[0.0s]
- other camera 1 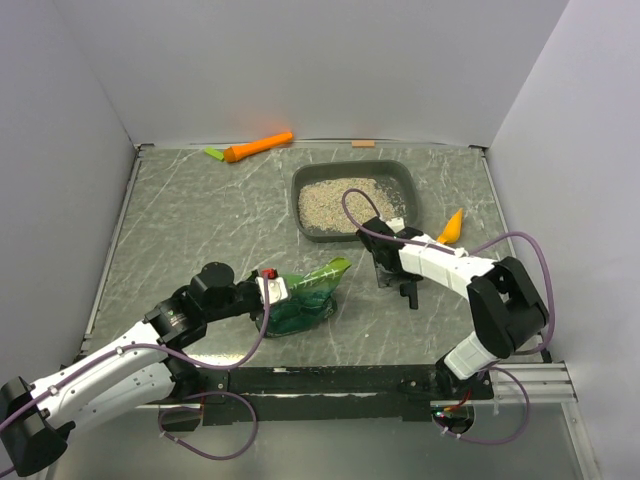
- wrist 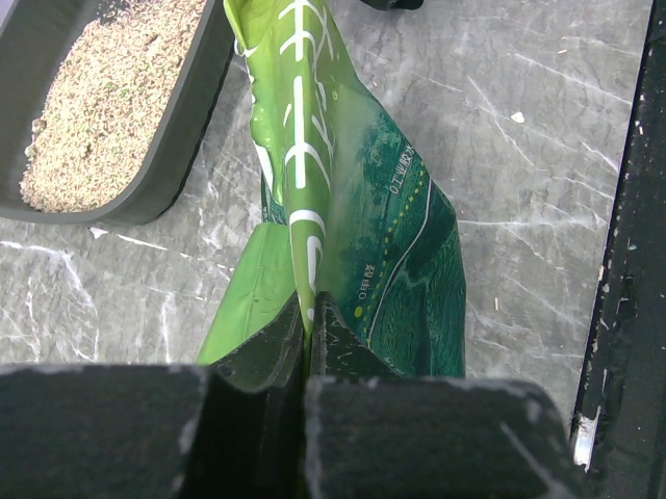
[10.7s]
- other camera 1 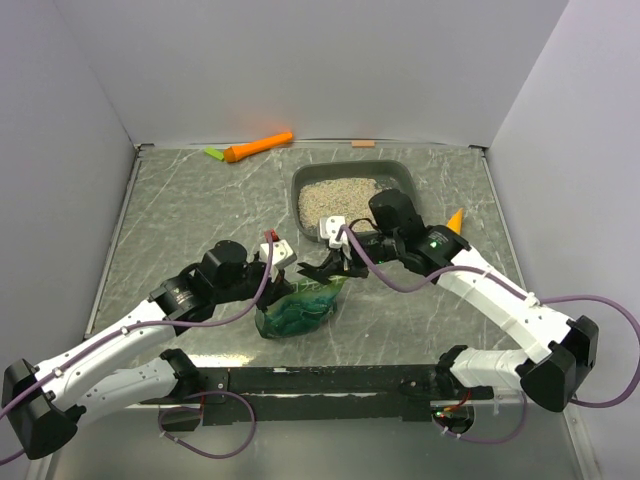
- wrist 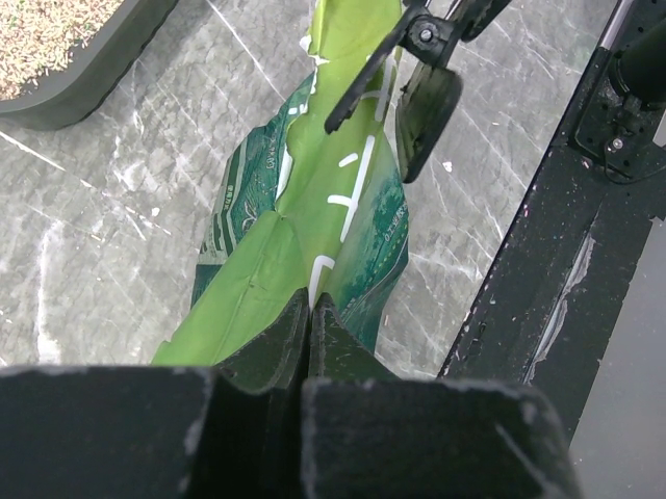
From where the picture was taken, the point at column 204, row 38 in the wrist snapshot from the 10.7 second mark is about 34.4 cm away.
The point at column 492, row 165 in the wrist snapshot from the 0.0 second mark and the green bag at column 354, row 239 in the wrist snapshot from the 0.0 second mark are 18.8 cm apart.
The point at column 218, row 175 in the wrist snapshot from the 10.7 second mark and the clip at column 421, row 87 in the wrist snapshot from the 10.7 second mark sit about 24.8 cm from each other.
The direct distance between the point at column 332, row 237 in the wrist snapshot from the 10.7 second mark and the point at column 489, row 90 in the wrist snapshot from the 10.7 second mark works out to 30.0 cm.
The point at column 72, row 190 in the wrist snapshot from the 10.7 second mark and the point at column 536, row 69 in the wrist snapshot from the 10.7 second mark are 42.1 cm apart.
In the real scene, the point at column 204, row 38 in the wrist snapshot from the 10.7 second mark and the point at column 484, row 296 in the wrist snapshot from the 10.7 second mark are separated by 32.1 cm, point to point.
